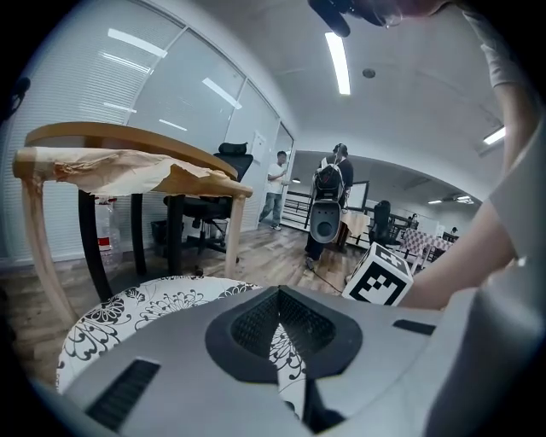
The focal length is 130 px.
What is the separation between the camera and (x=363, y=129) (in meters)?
2.286

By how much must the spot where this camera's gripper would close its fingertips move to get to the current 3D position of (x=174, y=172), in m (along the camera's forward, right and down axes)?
(0.056, -0.165, -0.127)

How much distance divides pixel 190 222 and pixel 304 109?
3.789 meters

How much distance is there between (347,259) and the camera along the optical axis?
1794mm

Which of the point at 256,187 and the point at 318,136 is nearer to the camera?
the point at 256,187

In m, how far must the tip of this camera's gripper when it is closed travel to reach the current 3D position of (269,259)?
1.305

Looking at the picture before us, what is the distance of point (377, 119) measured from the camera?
208.0 cm

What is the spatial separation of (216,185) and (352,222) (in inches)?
78.54

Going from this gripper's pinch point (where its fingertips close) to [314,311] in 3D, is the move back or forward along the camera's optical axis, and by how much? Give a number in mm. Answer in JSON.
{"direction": "back", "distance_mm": 41}

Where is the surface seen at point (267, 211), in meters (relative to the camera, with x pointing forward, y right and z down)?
(2.596, -0.142, -0.172)

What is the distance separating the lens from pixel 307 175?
16.164ft

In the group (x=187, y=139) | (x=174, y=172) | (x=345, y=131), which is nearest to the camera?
(x=174, y=172)

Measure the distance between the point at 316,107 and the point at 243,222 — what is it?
3.504 meters

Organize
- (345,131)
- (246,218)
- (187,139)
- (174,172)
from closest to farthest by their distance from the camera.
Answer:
(174,172)
(187,139)
(246,218)
(345,131)

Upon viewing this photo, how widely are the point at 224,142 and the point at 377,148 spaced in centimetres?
309.4

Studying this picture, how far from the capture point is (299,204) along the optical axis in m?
3.502

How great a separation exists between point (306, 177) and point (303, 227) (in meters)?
2.599

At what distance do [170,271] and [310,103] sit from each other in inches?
170.56

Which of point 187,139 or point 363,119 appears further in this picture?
point 363,119

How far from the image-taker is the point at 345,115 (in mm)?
2420

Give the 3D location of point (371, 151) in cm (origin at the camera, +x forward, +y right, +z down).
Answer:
(226.1, 216.2, -152.3)

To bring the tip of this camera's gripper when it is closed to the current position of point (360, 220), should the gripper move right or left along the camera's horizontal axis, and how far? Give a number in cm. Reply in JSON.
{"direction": "right", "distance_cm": 129.7}

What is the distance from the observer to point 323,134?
8.901 ft

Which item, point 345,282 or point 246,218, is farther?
point 246,218

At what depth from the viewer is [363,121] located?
7.372ft

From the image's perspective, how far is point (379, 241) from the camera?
6.228ft

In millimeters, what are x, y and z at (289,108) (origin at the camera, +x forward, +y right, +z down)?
(2311, 336, -2458)
